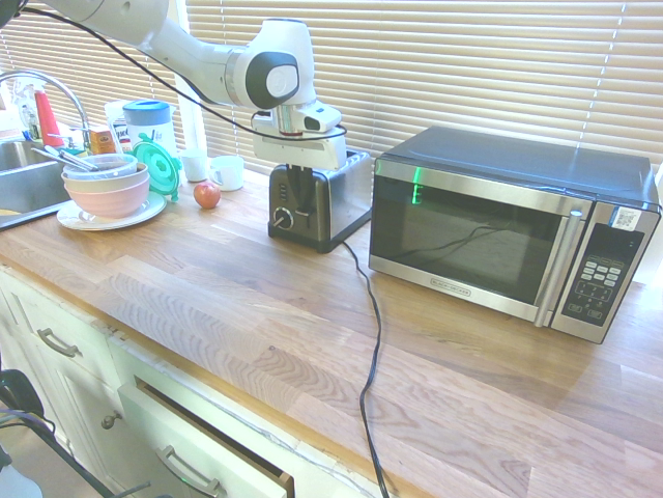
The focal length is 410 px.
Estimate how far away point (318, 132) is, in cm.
72.7
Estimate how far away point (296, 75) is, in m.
0.659
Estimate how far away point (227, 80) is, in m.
0.631
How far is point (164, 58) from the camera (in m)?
0.605
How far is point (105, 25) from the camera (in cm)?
44.4
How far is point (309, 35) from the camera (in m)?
0.678
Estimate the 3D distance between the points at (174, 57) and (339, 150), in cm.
29.7
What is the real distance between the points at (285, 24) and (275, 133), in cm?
19.7
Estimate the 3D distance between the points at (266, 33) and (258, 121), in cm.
18.8
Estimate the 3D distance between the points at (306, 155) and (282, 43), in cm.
20.0
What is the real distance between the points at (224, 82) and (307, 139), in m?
0.181
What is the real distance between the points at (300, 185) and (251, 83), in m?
0.260
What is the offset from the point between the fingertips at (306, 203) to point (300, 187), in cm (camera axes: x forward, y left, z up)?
-3.0, 0.9, 3.0
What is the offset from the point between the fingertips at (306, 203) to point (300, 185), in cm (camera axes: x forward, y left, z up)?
-3.1, 0.9, 3.4
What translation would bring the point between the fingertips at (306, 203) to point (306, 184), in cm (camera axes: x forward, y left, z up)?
-4.4, -0.3, 3.5
